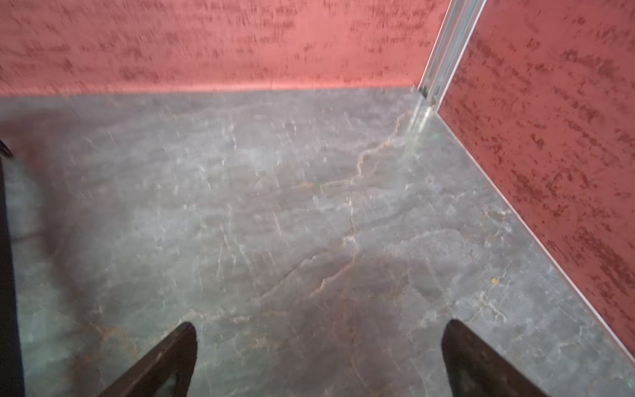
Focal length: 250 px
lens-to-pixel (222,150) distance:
28.4 cm.
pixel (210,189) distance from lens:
24.9 cm.
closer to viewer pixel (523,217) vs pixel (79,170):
Pixel (79,170).
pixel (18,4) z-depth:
27.8 cm.
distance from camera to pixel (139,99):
33.1 cm.
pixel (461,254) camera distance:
22.5 cm.
